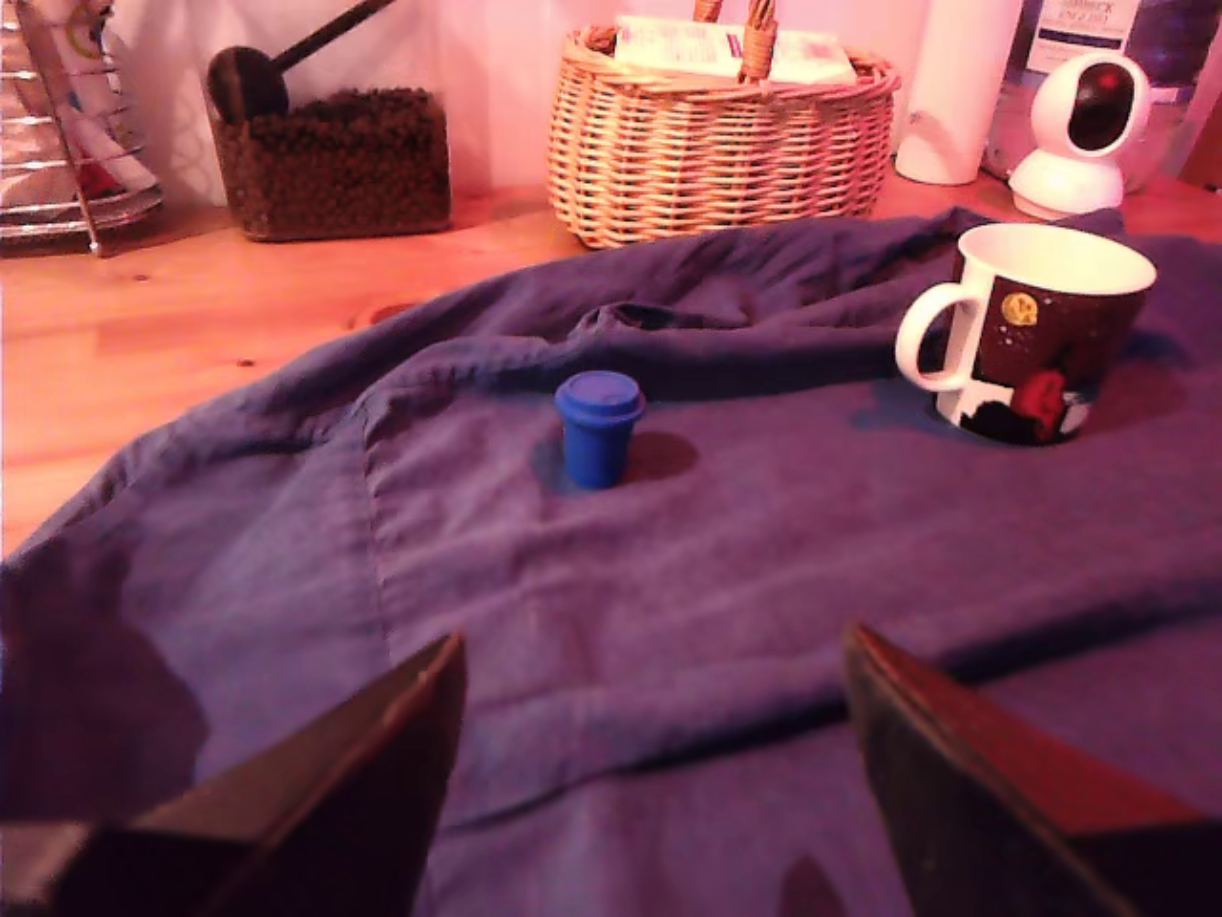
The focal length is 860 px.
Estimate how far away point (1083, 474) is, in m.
0.378
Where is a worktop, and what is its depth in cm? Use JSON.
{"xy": [191, 365], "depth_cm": 43.2}
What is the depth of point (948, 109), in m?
0.718
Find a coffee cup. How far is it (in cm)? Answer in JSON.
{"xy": [1041, 329], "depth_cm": 36.8}
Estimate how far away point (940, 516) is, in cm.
34.8
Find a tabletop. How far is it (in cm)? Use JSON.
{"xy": [573, 631], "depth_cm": 28.3}
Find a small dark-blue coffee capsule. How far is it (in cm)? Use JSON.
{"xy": [602, 426], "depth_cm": 33.4}
